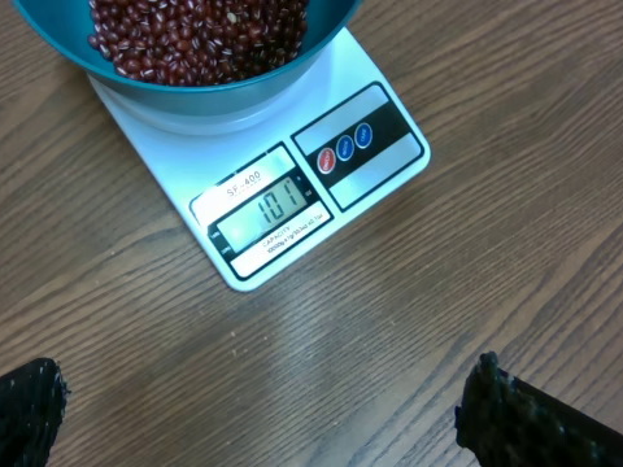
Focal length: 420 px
**Question:** My fingers vs the display at (258, 218): how far apart, left to right in centimetres?
**Answer:** Left 0.6 cm.

**Question:** side-to-side offset of the scale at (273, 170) from fingertips
I need it in centimetres.
**Answer:** Right 0.2 cm.

